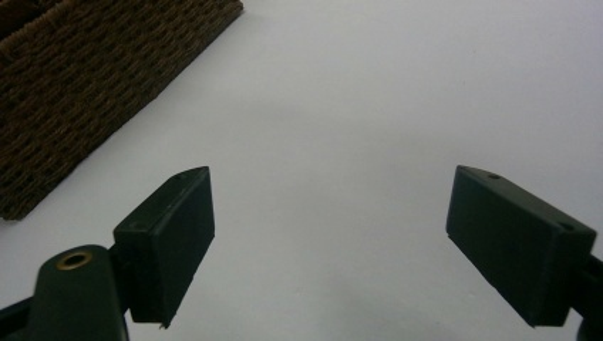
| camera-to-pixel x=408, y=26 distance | 306 mm. |
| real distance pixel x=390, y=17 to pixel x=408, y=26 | 28 mm. |
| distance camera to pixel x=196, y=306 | 200 mm. |
